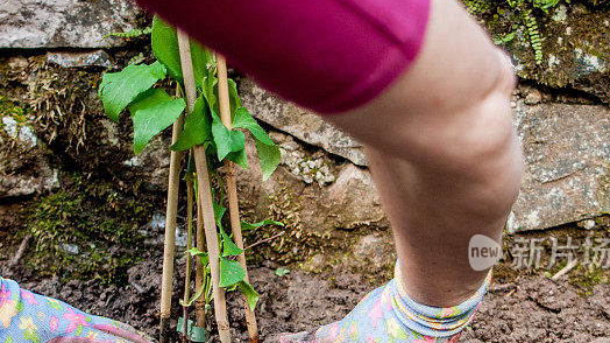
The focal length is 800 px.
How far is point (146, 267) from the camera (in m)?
0.750
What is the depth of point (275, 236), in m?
0.765
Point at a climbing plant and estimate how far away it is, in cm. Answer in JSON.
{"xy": [192, 132], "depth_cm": 56.3}
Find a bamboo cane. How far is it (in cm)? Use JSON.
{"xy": [208, 225], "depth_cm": 59.3}
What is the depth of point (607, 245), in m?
0.747
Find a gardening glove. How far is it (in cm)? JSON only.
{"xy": [36, 341], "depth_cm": 59.2}
